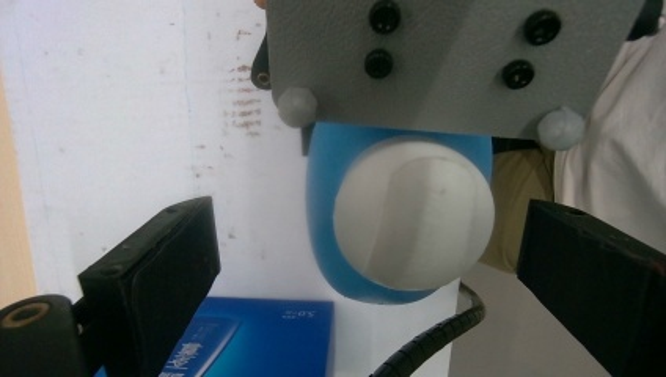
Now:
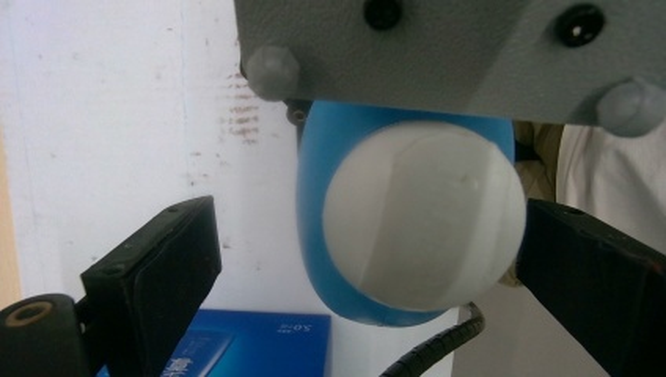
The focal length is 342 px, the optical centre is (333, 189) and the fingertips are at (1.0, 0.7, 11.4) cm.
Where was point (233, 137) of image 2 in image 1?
[236, 130]
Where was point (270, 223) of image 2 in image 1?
[274, 214]
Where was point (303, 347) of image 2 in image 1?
[307, 334]
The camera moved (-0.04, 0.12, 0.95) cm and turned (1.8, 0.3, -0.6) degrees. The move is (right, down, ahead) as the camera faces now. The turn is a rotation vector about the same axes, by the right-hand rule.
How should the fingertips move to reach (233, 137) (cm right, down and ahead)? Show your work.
In image 1: (236, 130)
Lens distortion: small
Without the rotation = (236, 130) rotated by (-1.8, -0.3, 0.6) degrees = (235, 140)
Parallax in y = 140 - 137 = 3 px, too small to triangulate
Depth by eye ≈ 35.1 cm
Right of the camera = (x - centre x) * depth / focal length = (233 - 333) * 35.1 / 342 = -10.3 cm
Down from the camera = (y - centre y) * depth / focal length = (137 - 189) * 35.1 / 342 = -5.3 cm
From the fingertips = (right, down, depth) - fingertips = (-10.3, -5.3, 35.1) - (1.0, 0.7, 11.4) = (-11.3, -6.0, 23.7) cm
Between the fingers? no
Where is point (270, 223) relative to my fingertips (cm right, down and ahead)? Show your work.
In image 1: (274, 214)
Lens distortion: small
Without the rotation = (274, 214) rotated by (-1.8, -0.3, 0.6) degrees = (272, 224)
Parallax in x = 272 - 270 = 2 px, too small to triangulate
Depth by eye ≈ 36.3 cm
Right of the camera = (x - centre x) * depth / focal length = (270 - 333) * 36.3 / 342 = -6.7 cm
Down from the camera = (y - centre y) * depth / focal length = (223 - 189) * 36.3 / 342 = 3.6 cm
From the fingertips = (right, down, depth) - fingertips = (-6.7, 3.6, 36.3) - (1.0, 0.7, 11.4) = (-7.7, 2.9, 24.9) cm
Between the fingers? no
